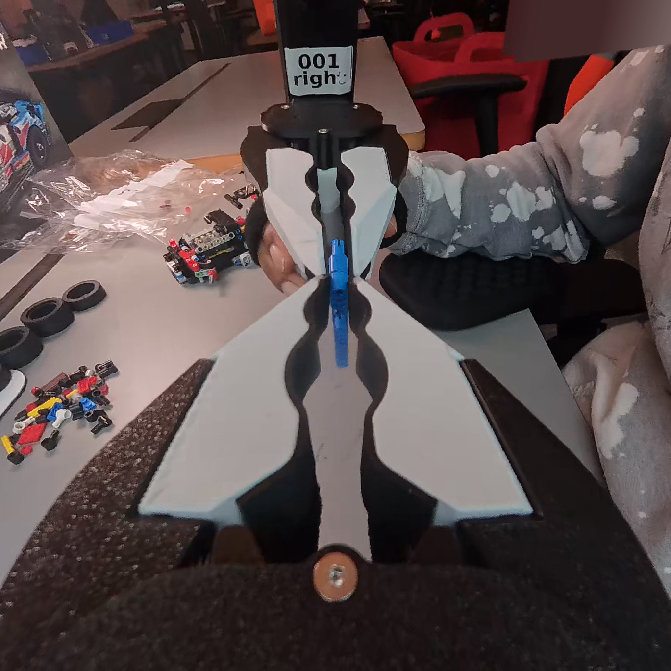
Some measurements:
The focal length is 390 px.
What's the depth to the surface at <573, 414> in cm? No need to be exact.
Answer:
28 cm
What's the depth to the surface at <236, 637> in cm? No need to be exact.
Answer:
5 cm
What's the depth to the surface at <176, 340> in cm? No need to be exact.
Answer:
40 cm
